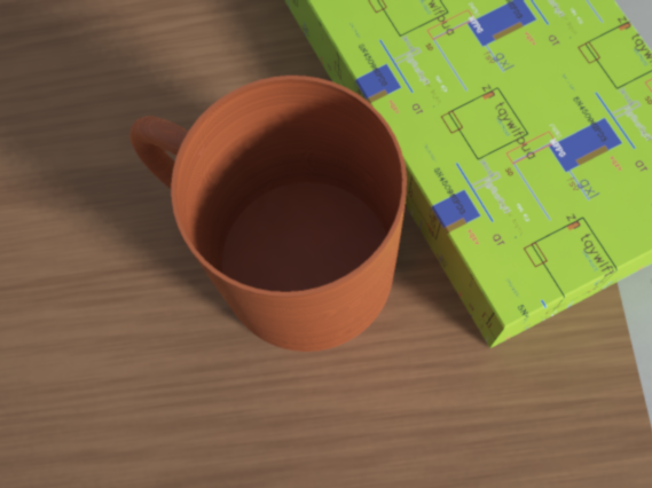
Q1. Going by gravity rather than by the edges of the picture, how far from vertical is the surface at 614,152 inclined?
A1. 90°.

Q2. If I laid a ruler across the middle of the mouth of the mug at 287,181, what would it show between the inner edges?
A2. 2.9 inches.

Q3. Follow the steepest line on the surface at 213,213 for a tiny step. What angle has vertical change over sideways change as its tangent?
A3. 89°.

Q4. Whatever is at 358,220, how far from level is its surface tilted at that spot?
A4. 0°.

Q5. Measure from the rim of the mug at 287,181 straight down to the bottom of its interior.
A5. 3.6 inches.

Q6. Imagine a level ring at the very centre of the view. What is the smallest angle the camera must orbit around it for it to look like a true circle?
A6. 18°.

